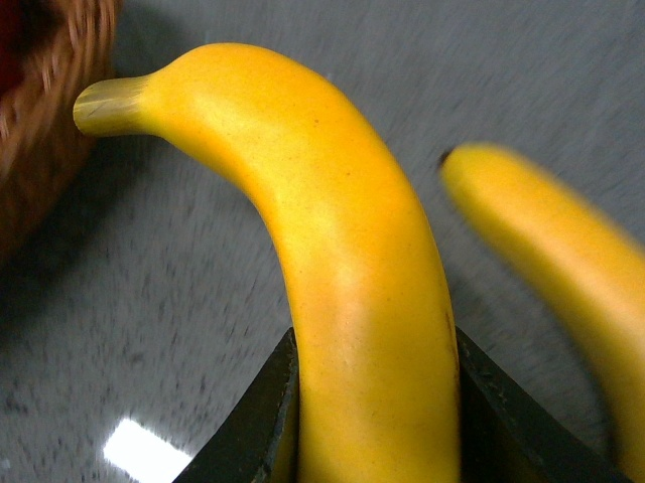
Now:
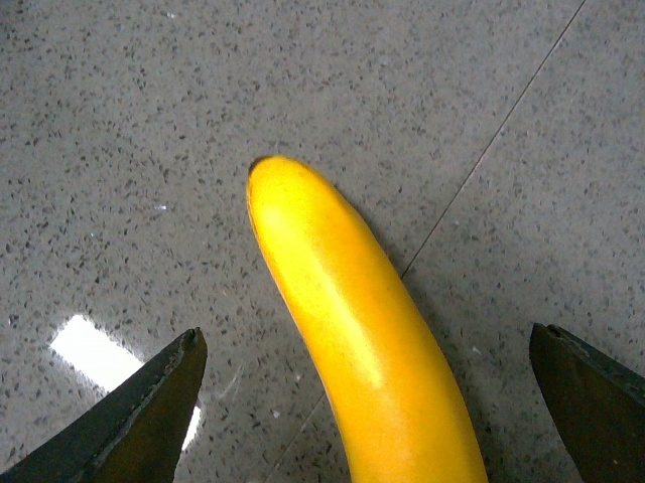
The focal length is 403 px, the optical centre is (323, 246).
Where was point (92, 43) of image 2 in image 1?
hidden
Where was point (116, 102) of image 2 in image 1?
hidden
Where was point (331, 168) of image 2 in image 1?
hidden
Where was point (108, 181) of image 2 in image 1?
hidden
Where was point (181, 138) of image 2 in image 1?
hidden
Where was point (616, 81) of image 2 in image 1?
out of view
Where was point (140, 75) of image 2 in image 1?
hidden
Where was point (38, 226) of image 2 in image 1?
hidden
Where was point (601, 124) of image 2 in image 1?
out of view
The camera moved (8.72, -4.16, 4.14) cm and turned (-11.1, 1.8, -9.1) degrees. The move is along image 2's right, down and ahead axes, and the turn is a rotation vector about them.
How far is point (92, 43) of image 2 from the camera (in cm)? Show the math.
Match in image 1: hidden, so can't triangulate
Depth ≈ 17.8 cm
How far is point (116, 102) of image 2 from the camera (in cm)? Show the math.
Match in image 1: hidden, so can't triangulate
Depth ≈ 17.0 cm
